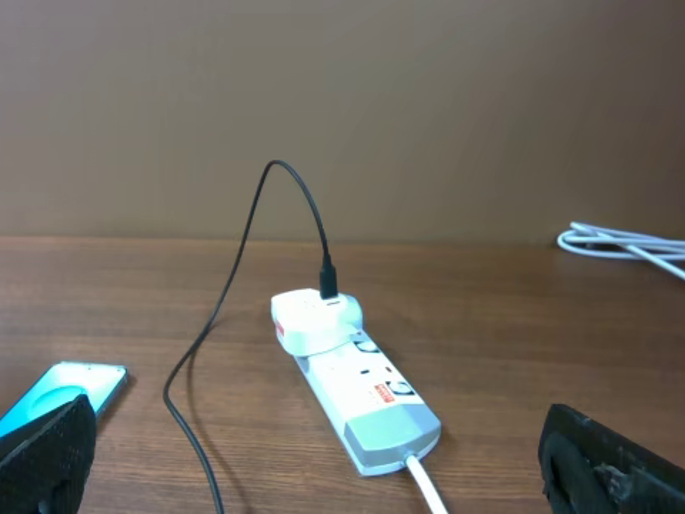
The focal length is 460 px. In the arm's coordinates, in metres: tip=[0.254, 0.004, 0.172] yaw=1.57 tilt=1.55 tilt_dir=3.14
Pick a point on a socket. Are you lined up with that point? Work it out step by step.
Socket: at (358, 393)
Going straight down, the gripper lands: below the picture
Offset right in the picture ~ 0.030 m
Offset up in the picture ~ 0.189 m
Picture right, in the arm's axes = (cos(yaw), sin(yaw)) = (cos(1.57), sin(1.57)) = (0.001, 1.000)
Picture up, in the arm's axes = (-sin(yaw), cos(yaw)) = (-1.000, 0.001)
Move = offset right * picture right + offset up * picture up = 0.030 * (0.001, 1.000) + 0.189 * (-1.000, 0.001) = (-0.189, 0.030) m
New position = tip + move = (0.254, 0.004) + (-0.189, 0.030) = (0.065, 0.034) m
Distance to move = sqrt((-0.189)**2 + 0.030**2) = 0.191 m
Lined up (within 0.02 m)? 0.191 >= 0.02, so no
